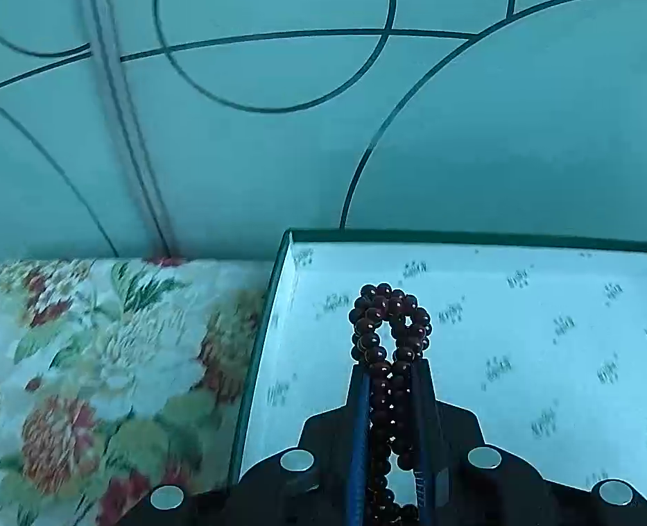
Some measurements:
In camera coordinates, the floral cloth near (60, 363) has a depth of 0.26 m.
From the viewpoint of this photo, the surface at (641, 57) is 0.20 m away.
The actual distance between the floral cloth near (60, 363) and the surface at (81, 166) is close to 0.16 m.
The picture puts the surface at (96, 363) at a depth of 0.26 m.
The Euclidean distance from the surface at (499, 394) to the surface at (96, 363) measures 0.26 m.
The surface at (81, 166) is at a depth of 0.31 m.
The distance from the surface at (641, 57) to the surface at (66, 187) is 0.46 m.
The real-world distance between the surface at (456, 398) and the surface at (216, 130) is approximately 0.23 m.
